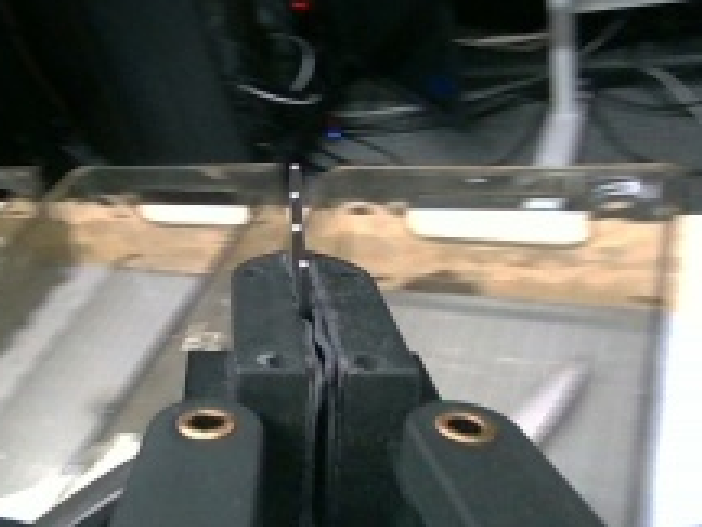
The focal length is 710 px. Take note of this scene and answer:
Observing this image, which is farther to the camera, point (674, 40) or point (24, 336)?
point (674, 40)

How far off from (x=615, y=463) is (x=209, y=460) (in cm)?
27.2

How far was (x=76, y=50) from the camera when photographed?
4.657 feet

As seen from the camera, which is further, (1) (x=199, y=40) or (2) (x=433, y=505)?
(1) (x=199, y=40)

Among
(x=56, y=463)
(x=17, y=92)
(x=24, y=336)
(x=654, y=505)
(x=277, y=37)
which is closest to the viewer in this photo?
(x=654, y=505)

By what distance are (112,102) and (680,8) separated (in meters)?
1.399

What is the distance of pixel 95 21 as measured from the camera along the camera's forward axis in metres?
1.376

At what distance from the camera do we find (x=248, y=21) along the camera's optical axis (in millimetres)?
1693

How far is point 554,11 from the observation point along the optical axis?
62.76 inches

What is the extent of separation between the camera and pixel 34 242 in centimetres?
44.7

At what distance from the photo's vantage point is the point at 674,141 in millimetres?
1623

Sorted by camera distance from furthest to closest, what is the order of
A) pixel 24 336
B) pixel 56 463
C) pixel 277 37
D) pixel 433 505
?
pixel 277 37, pixel 24 336, pixel 56 463, pixel 433 505

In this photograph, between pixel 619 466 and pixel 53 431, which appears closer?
pixel 619 466

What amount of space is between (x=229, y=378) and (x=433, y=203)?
0.292 metres

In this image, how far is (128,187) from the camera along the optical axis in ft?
1.437

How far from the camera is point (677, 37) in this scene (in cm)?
193.8

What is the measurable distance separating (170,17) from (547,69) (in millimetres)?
1020

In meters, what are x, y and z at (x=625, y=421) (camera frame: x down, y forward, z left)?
(0.065, 0.317, -0.111)

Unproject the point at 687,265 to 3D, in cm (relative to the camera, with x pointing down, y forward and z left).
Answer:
(0.1, 37.3, -15.8)

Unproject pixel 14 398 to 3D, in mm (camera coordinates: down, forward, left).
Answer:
(81, 396, 201)

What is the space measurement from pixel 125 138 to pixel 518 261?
135.5cm

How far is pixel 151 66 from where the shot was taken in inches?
56.59

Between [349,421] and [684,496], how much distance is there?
252 mm
